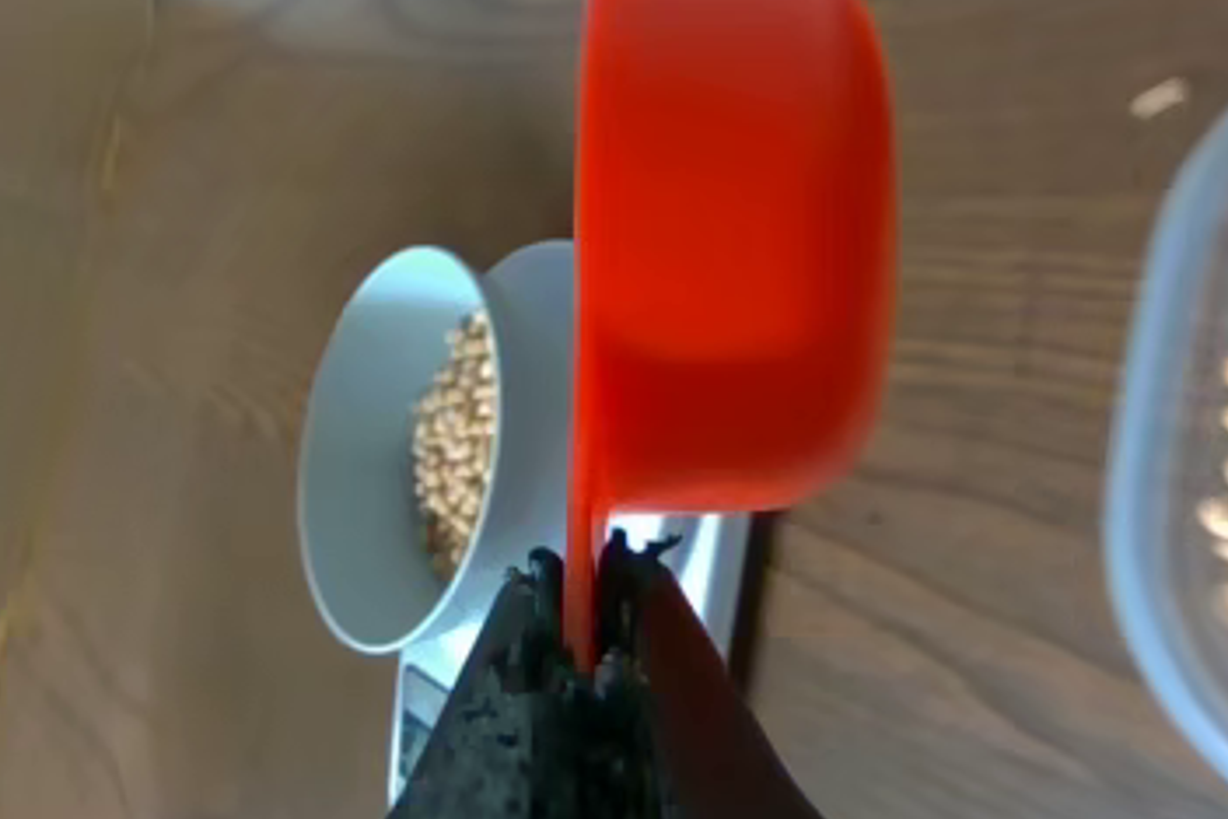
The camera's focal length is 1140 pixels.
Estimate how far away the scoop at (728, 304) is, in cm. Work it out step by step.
Actual size ≈ 2.8 cm
Edges: (577, 300), (888, 310)
Size in the image = sqrt((888 - 577)^2 + (310 - 300)^2) = 311 px
Depth = focal length * actual size / size in the image = 1140 * 2.8 / 311 = 10.3 cm
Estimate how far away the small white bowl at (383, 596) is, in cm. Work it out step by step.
Actual size ≈ 11.2 cm
Edges: (435, 250), (435, 631)
Size in the image = 631 - 250 = 381 px
Depth = focal length * actual size / size in the image = 1140 * 11.2 / 381 = 33.5 cm
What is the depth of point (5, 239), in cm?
99.3
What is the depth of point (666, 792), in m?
0.063
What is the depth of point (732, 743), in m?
0.067
